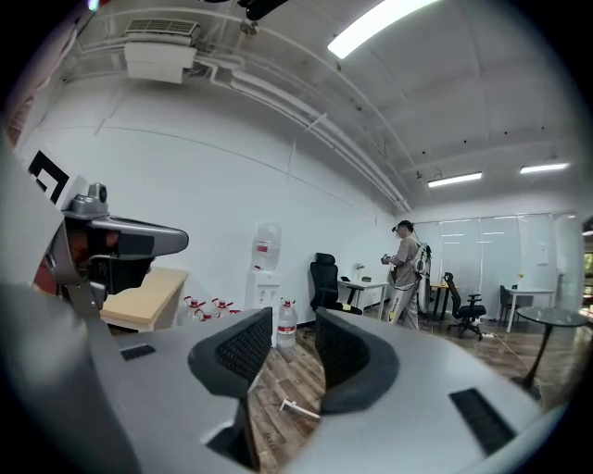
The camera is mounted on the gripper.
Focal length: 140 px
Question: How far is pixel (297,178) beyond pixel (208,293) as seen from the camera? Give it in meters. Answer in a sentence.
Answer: Taking pixel (208,293) as the reference, pixel (297,178) is farther away by 0.65 m.

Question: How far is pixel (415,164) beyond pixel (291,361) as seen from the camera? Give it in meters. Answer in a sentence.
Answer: Taking pixel (291,361) as the reference, pixel (415,164) is farther away by 1.49 m.

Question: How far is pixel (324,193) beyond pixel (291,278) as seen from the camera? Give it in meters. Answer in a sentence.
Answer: Taking pixel (291,278) as the reference, pixel (324,193) is farther away by 0.39 m.

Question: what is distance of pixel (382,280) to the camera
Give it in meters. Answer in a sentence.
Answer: Looking through the camera, pixel (382,280) is about 3.29 m away.

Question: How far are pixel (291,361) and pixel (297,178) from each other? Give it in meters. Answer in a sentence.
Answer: The distance of pixel (291,361) from pixel (297,178) is about 2.19 m.

